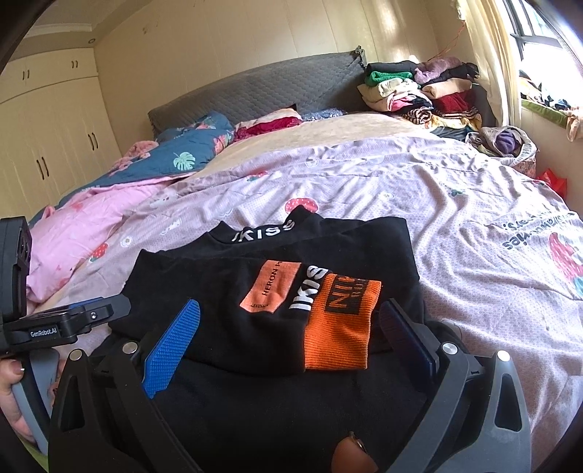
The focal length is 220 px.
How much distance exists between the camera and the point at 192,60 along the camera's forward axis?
1.57 metres

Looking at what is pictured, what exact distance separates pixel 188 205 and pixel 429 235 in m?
0.51

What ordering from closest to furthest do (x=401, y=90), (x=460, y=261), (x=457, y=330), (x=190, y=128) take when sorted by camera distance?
(x=457, y=330)
(x=460, y=261)
(x=401, y=90)
(x=190, y=128)

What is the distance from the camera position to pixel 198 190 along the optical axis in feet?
1.91

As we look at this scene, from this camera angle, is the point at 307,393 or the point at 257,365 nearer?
the point at 307,393

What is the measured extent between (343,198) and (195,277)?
26.4cm

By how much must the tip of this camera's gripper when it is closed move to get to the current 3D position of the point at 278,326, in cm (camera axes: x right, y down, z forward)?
(-1.0, 3.5, 4.1)

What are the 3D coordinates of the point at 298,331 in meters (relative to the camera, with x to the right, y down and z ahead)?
(0.007, 0.071, 0.162)

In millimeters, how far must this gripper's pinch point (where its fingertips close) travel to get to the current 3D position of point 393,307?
59

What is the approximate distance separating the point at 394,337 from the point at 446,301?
0.12 metres

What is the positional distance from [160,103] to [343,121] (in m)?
1.95

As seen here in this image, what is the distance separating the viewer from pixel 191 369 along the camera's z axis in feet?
0.53

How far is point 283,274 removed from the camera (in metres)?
0.23

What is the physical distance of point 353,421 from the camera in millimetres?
100

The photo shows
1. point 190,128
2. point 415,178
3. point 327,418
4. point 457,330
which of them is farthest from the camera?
point 190,128

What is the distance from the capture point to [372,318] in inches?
6.56

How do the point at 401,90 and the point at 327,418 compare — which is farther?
the point at 401,90

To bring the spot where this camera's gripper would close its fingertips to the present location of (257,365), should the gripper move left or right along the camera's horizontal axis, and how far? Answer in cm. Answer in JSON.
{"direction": "left", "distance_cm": 2.6}

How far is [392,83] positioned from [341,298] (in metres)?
1.62

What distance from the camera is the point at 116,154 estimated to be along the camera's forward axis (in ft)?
6.62

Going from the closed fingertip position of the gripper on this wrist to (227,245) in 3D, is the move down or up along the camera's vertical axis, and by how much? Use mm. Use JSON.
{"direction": "up", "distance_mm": 26}

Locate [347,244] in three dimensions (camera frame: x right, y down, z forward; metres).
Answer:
(0.065, 0.007, 0.245)

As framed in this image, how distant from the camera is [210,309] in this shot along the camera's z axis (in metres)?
0.21

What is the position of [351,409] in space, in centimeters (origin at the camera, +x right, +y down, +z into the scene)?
(4.0, 11.2, 11.0)

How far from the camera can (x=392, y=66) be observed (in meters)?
1.13

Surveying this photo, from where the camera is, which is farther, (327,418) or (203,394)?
(203,394)

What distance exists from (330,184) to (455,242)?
0.27m
